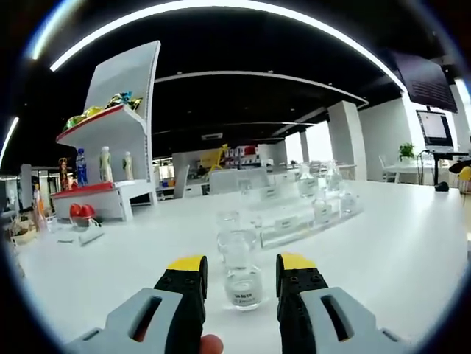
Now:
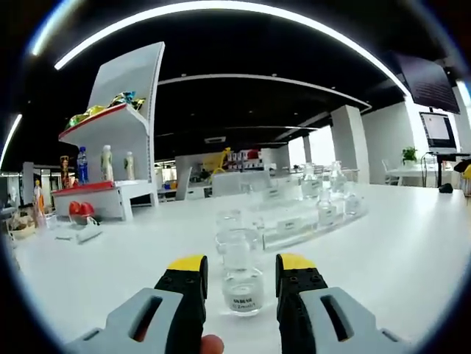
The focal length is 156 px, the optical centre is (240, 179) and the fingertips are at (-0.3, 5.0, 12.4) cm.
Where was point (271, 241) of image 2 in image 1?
[269, 238]
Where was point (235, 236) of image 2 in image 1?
[235, 238]
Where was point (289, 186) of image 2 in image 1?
[286, 186]
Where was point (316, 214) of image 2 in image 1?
[312, 213]
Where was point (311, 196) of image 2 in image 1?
[307, 195]
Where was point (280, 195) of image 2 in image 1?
[277, 194]
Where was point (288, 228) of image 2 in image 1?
[285, 227]
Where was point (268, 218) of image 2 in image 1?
[266, 216]
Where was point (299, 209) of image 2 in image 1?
[296, 207]
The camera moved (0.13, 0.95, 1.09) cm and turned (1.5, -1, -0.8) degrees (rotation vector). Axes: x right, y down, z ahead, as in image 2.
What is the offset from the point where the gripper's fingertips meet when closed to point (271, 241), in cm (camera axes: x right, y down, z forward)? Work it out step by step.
In image 1: (269, 238)
Lens distortion: small
With the camera's turn undone = (269, 238) rotated by (-1.5, 1, 0.8) degrees = (271, 243)
Disparity in y = 243 − 241 = 2 px, too small to triangulate
Estimated depth ≈ 27.2 cm
Right of the camera ≈ 5.9 cm
Down from the camera ≈ 11.6 cm
Offset = (right, down, depth) − fingertips = (5.9, 11.6, 27.2) − (-0.3, 5.0, 12.4) = (6.2, 6.6, 14.8) cm
If I closed now, would that point be between the fingertips? no
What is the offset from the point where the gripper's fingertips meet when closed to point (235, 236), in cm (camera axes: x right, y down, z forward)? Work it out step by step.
In image 1: (235, 238)
Lens distortion: small
With the camera's turn undone = (235, 238) rotated by (-1.5, 1, 0.8) degrees = (237, 243)
Disparity in y = 243 − 236 = 7 px, too small to triangulate
Estimated depth ≈ 13.6 cm
Right of the camera ≈ -0.4 cm
Down from the camera ≈ 5.2 cm
Offset = (right, down, depth) − fingertips = (-0.4, 5.2, 13.6) − (-0.3, 5.0, 12.4) = (-0.1, 0.2, 1.2) cm
If I closed now, would that point be between the fingertips? maybe
